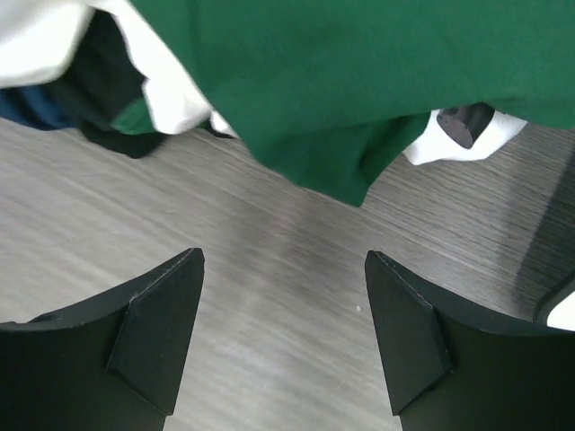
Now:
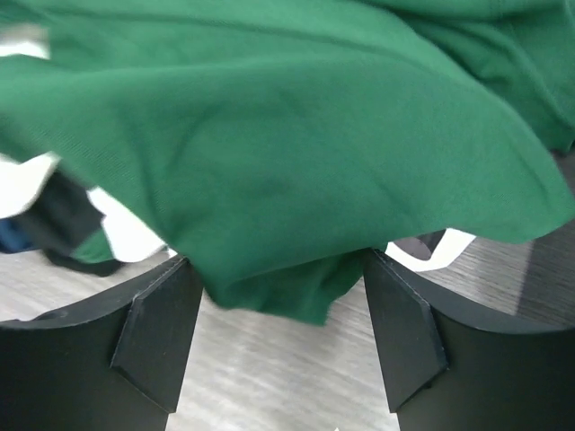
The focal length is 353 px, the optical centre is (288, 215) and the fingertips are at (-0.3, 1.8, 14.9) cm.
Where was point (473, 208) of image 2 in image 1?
[537, 76]
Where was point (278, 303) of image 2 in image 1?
[317, 174]
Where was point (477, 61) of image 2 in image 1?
out of view
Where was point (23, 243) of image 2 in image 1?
[58, 117]
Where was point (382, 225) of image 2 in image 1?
[438, 85]
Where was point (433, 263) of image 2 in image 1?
[473, 153]
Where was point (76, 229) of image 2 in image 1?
[114, 98]
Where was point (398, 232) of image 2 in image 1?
[453, 95]
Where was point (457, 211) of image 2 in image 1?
[521, 77]
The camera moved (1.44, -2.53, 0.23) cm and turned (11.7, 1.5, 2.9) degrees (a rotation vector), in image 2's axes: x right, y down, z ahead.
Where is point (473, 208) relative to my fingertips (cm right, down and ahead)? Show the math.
In image 1: (537, 76)
Lens distortion: small
Without the rotation = (537, 76) rotated by (-11.7, -1.5, -2.9) degrees = (504, 145)
Shift in y = 145 - 208 = -63 px
Pixels from centre = 145 - 215 = -70 px
Depth = (focal length * move down - pixels from centre * move ahead) / shift = (353 * (-2.53) - (-70) * 0.23) / (-63) = (-893.09 - (-16.1)) / (-63) = -876.99 / (-63) = 13.9 cm
Right of the camera = (x - centre x) * depth / focal length = (473 - 288) * 13.9 / 353 = 7.3 cm
Down from the camera = (y - centre y) * depth / focal length = (208 - 215) * 13.9 / 353 = -0.3 cm
From the fingertips = (right, down, depth) - fingertips = (7.3, -0.3, 13.9) - (-0.3, 1.8, 14.9) = (7.6, -2.1, -1.0) cm
Is that point where the fingertips would close? no
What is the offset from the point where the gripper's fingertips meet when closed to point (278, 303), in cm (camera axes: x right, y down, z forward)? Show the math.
In image 1: (317, 174)
Lens distortion: small
Without the rotation = (317, 174) rotated by (-11.7, -1.5, -2.9) degrees = (307, 245)
Shift in y = 245 - 303 = -58 px
Pixels from centre = 245 - 215 = 30 px
Depth = (focal length * move down - pixels from centre * move ahead) / shift = (353 * (-2.53) - 30 * 0.23) / (-58) = (-893.09 - 6.9) / (-58) = -899.99 / (-58) = 15.5 cm
Right of the camera = (x - centre x) * depth / focal length = (278 - 288) * 15.5 / 353 = -0.4 cm
Down from the camera = (y - centre y) * depth / focal length = (303 - 215) * 15.5 / 353 = 3.9 cm
From the fingertips = (right, down, depth) - fingertips = (-0.4, 3.9, 15.5) - (-0.3, 1.8, 14.9) = (-0.1, 2.1, 0.6) cm
Is that point where the fingertips would close? maybe
